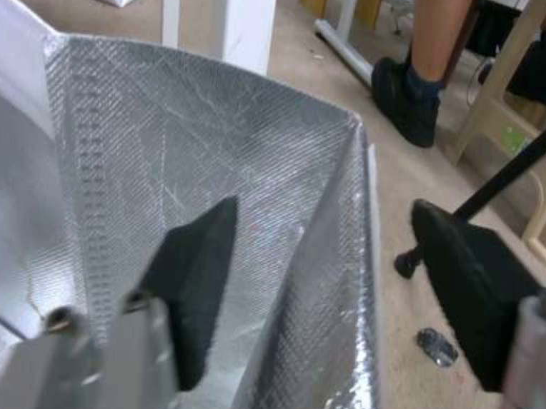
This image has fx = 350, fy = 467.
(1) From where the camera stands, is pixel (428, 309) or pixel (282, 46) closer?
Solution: pixel (428, 309)
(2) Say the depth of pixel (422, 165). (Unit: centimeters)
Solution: 83.8
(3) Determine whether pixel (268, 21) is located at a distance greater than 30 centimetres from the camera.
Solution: No.
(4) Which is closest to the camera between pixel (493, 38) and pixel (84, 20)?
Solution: pixel (84, 20)
